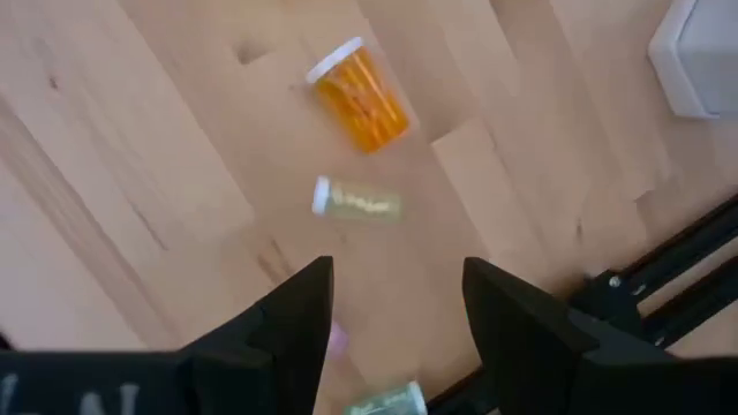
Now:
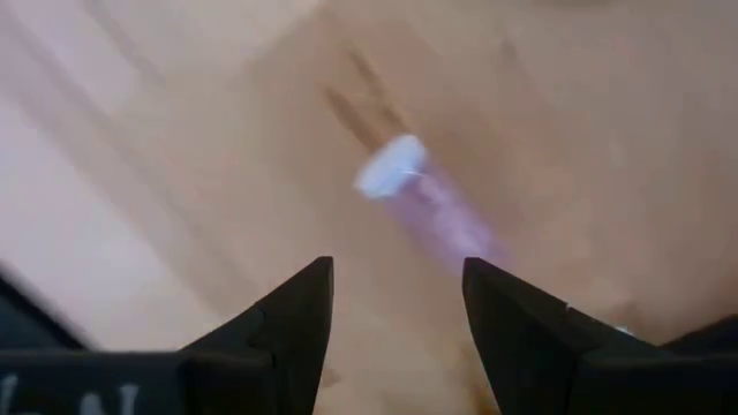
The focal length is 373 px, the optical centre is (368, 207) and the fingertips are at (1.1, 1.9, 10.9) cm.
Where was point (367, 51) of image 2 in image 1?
[279, 240]
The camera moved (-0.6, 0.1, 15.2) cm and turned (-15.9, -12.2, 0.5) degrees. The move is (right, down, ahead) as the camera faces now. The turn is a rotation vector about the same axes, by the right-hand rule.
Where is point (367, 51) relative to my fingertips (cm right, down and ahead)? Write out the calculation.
Match in image 1: (279, 240)
Lens distortion: small
Without the rotation = (279, 240) rotated by (15.9, 12.2, -0.5) degrees = (360, 136)
Shift in y = 136 − 51 = 85 px
Pixels from centre = 136 − 207 = -71 px
Depth = (focal length × move down − pixels from centre × move ahead) / shift = (373 × 0.1 − (-71) × 15.2) / 85 = (37.3 − (-1079.2)) / 85 = 1116.5 / 85 = 13.1 cm
Right of the camera = (x − centre x) × depth / focal length = (367 − 368) × 13.1 / 373 = 0.0 cm
Down from the camera = (y − centre y) × depth / focal length = (51 − 207) × 13.1 / 373 = -5.5 cm
From the fingertips = (right, down, depth) − fingertips = (0.0, -5.5, 13.1) − (1.1, 1.9, 10.9) = (-1.1, -7.4, 2.2) cm
Between the fingers? no
